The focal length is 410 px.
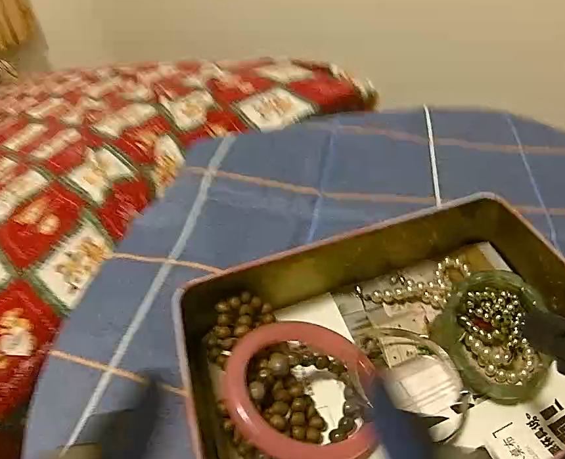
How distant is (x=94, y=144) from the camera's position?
1.468ft

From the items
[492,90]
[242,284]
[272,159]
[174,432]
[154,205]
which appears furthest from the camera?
[492,90]

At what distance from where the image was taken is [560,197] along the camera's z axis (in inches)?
11.20

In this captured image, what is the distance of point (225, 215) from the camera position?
1.002 ft

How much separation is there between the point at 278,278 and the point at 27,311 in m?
0.213

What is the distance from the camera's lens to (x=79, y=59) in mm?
2038

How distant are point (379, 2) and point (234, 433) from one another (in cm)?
141.4

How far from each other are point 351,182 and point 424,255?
10.0 cm

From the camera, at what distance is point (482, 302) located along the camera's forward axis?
0.643 ft

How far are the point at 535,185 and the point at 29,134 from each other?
76.7cm

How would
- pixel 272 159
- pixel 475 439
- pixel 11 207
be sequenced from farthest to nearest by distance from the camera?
pixel 11 207 → pixel 272 159 → pixel 475 439

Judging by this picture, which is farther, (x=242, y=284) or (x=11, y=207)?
(x=11, y=207)

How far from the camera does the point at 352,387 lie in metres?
0.188

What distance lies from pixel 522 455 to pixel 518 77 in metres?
1.305

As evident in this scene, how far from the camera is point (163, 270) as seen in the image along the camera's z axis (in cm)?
27.0

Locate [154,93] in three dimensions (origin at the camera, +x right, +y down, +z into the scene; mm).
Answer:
(-189, -208, 565)

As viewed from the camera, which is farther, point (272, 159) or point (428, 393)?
point (272, 159)

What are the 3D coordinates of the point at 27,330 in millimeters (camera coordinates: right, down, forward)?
(-197, 74, 261)

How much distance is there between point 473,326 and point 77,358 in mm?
233

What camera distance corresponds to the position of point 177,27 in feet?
5.810

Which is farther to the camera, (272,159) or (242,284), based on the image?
(272,159)

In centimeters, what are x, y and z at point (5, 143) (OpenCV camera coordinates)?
(-52.3, -18.0, 63.0)

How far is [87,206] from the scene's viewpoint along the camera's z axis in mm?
354
